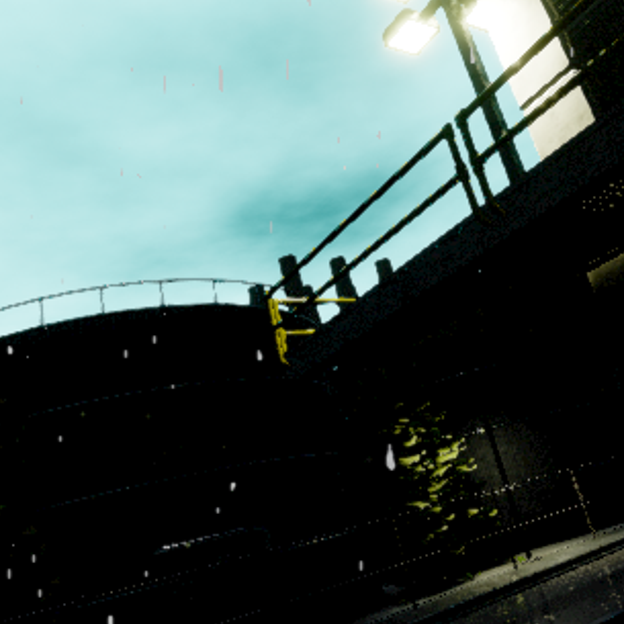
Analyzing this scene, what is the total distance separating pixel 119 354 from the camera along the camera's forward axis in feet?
78.9

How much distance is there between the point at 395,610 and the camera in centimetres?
2431

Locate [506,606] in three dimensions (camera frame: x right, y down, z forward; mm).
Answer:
(5715, 8426, 19139)

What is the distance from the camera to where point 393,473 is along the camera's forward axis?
2870 cm

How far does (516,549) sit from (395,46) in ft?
93.4

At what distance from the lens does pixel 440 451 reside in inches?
1251

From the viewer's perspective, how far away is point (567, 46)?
26.4 feet

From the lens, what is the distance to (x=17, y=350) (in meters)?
24.2

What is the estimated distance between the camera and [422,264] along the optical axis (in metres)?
6.40

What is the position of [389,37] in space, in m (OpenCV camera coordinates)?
(1.27, -4.39, 10.05)

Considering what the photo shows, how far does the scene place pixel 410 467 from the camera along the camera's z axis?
93.7 feet

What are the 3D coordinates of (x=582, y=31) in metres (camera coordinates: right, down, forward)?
(3.55, -3.69, 8.03)

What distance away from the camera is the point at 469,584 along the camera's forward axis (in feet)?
84.7
